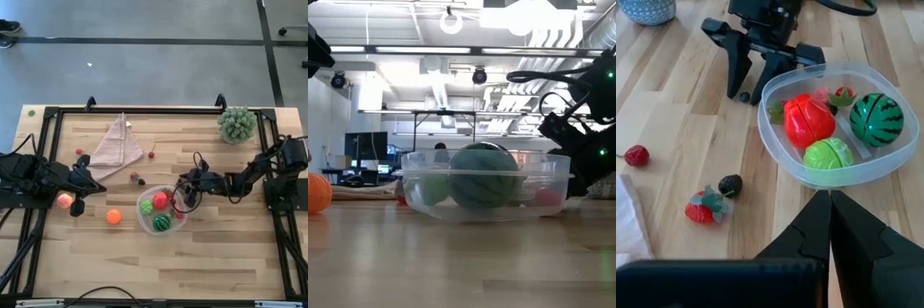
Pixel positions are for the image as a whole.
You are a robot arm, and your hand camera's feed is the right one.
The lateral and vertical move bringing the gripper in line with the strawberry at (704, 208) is 11.4 cm to the left and 8.6 cm down.
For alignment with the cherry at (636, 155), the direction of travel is left.
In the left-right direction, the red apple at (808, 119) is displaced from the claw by 1.1 cm to the left.
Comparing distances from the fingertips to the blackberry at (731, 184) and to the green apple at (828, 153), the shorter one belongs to the green apple.
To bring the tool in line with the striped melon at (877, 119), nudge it right.
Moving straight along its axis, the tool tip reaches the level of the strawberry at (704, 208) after 14.3 cm.
